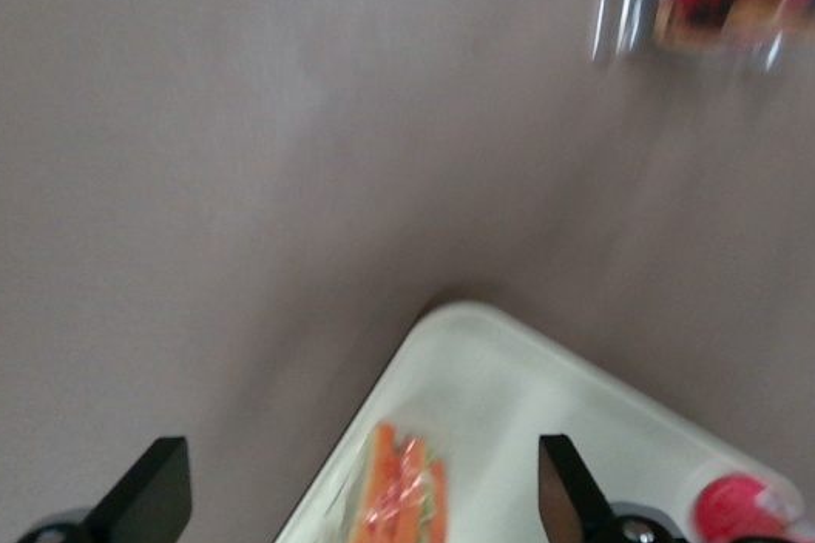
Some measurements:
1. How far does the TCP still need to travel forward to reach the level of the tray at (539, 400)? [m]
0.165 m
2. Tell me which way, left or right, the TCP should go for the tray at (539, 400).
Right
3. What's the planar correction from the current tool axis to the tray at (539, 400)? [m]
0.082 m right, then 0.058 m down
